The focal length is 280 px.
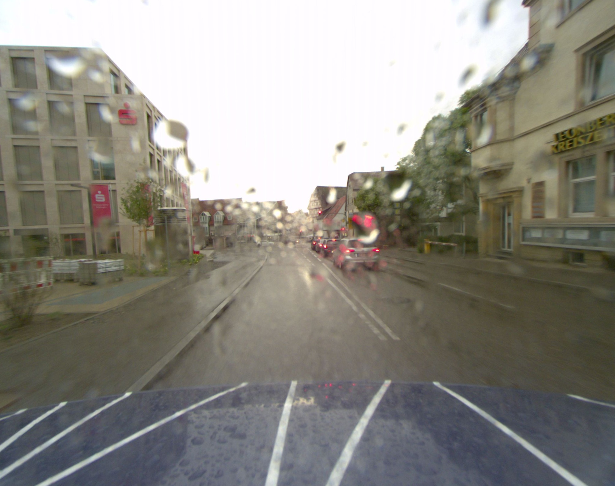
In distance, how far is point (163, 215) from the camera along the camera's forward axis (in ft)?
48.1

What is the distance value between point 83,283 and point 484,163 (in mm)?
17106

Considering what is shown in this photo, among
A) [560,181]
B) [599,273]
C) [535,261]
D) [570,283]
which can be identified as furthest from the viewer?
[535,261]

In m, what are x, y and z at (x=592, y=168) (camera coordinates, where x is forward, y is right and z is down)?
(9.43, 9.19, -2.42)

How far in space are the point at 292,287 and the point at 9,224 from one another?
27.7 meters

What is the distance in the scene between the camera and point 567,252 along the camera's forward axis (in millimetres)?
9930

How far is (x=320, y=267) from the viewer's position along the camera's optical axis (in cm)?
1442

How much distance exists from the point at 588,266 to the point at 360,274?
717 cm

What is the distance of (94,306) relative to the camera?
684 centimetres

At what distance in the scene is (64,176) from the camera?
22.9 metres

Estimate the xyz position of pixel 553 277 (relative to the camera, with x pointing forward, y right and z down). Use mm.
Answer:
(8995, 7628, 1078)

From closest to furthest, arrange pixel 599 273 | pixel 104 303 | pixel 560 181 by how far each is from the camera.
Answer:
pixel 104 303
pixel 599 273
pixel 560 181

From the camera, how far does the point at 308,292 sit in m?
8.32

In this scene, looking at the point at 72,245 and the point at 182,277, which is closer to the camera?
the point at 182,277

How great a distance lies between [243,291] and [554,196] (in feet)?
37.6

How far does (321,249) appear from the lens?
24.9 metres

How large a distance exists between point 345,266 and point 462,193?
730 inches

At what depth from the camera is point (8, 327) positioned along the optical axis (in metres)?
4.56

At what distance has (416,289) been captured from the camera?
329 inches

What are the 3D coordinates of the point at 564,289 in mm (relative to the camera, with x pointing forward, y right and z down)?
(7674, 6784, 1229)

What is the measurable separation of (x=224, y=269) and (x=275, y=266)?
10.3 ft

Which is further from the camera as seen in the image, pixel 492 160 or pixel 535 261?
pixel 492 160
